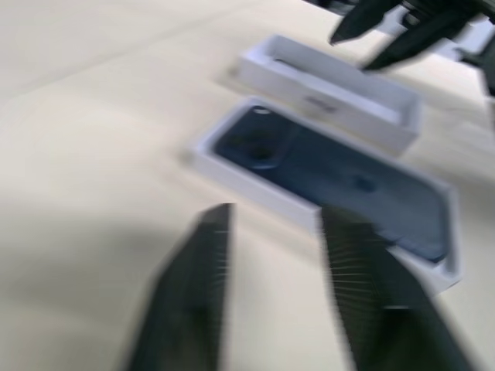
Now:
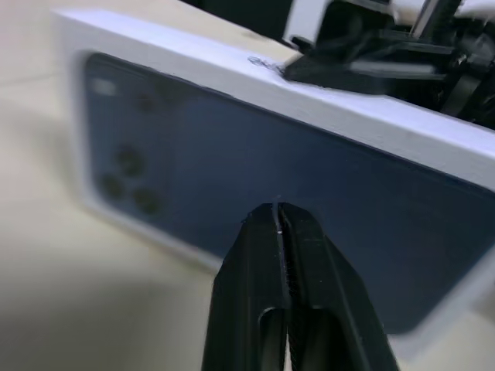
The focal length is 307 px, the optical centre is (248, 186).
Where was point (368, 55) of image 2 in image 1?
moved
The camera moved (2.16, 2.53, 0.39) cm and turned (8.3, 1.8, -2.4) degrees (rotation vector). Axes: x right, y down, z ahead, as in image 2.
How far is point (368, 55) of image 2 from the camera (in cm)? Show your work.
Match in image 1: it moved, so can't triangulate
Depth ≈ 10.3 cm
